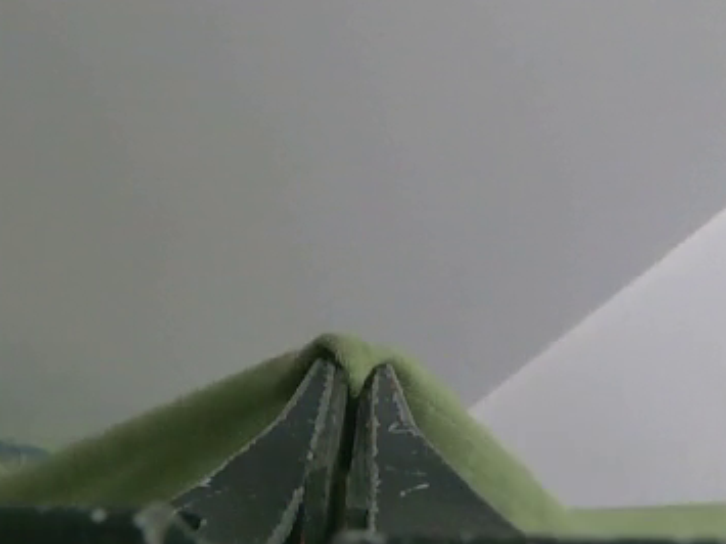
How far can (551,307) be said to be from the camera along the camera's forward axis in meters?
0.89

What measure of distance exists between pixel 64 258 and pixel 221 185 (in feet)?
0.34

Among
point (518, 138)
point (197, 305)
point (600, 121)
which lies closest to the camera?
point (197, 305)

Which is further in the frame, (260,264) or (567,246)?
(567,246)

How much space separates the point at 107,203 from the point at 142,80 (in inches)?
3.20

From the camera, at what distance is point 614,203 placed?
78.5cm

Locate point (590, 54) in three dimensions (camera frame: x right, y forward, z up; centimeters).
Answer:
(17.0, 59.5, 16.3)

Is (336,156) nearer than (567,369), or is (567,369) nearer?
(336,156)

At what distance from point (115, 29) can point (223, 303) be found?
23.9 centimetres

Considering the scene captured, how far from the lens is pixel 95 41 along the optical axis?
1.278 feet

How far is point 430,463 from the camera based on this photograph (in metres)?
0.09

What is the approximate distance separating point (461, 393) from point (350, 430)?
0.84 metres

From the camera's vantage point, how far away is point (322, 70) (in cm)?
47.5

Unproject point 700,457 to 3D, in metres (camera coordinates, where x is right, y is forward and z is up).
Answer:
(0.380, 0.883, -0.209)

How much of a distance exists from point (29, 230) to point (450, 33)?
278 mm

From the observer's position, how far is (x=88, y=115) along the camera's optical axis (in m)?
0.42

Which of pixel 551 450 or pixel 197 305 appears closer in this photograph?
pixel 197 305

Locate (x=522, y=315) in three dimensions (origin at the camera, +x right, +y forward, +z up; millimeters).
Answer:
(174, 866, -48)

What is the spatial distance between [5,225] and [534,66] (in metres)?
0.37

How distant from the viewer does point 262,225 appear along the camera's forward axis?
0.54 metres

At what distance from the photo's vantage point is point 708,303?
920mm

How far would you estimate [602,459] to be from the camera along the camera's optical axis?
93.5 cm

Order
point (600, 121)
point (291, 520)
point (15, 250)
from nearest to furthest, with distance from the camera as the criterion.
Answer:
point (291, 520) → point (15, 250) → point (600, 121)
